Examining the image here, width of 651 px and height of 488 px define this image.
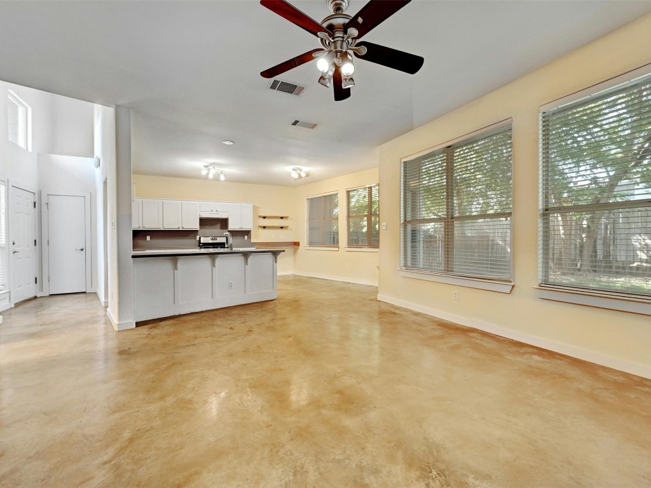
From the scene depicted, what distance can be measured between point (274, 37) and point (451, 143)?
2.71 m

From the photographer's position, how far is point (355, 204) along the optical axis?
798cm

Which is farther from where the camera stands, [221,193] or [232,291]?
[221,193]

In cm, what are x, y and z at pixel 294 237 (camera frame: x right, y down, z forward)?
(-101, -21, 989)

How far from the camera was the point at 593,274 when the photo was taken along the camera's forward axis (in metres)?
2.87

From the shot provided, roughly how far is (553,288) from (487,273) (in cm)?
77

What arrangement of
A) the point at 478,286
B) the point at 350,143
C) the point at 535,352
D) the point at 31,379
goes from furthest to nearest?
the point at 350,143 → the point at 478,286 → the point at 535,352 → the point at 31,379

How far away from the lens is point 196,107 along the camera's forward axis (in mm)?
4001

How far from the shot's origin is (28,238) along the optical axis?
5.85 metres

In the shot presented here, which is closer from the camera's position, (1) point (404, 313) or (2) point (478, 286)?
(2) point (478, 286)

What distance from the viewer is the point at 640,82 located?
2554 millimetres

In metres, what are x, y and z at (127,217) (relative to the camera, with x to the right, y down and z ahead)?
(-2.51, -0.33, 3.93)

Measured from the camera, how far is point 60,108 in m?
6.66

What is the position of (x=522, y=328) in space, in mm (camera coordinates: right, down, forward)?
(2147, 921, 3406)

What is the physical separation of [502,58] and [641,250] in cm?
209

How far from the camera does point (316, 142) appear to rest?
5.44 metres

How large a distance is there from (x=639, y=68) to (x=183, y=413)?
4332mm

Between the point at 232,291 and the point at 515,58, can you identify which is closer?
the point at 515,58

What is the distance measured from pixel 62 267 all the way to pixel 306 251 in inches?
227

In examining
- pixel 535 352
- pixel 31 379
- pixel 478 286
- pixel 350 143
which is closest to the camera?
pixel 31 379

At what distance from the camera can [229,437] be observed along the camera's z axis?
180 centimetres

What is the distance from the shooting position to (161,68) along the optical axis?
307cm

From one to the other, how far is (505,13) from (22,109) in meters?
8.09
